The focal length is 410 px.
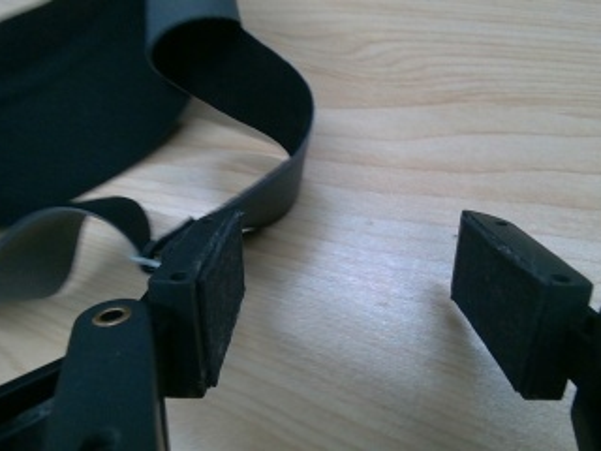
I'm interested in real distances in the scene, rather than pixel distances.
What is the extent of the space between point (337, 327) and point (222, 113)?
0.324 ft

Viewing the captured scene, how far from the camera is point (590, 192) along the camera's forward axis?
131mm

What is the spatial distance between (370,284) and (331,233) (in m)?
0.022

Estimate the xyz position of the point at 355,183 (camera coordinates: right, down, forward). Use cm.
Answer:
(2.0, -1.5, 14.4)

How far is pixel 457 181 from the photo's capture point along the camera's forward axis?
140mm

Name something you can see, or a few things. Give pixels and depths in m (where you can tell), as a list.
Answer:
- cap [32, 104]: 0.183 m
- strap [282, 185]

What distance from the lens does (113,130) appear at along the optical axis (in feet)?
0.557

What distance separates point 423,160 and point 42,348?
0.140 m

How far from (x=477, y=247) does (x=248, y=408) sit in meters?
0.074

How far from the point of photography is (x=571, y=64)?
15.9 cm

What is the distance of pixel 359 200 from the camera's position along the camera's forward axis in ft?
0.461

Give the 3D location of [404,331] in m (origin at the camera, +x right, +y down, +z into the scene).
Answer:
(0.030, 0.031, 0.118)

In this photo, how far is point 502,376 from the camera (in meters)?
0.109

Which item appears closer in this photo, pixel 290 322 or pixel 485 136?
pixel 290 322

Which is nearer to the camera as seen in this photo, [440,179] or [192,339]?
[192,339]

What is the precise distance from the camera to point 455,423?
10.5 centimetres

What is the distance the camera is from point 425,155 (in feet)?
0.480

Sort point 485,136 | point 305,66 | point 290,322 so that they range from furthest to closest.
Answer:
point 305,66 → point 485,136 → point 290,322
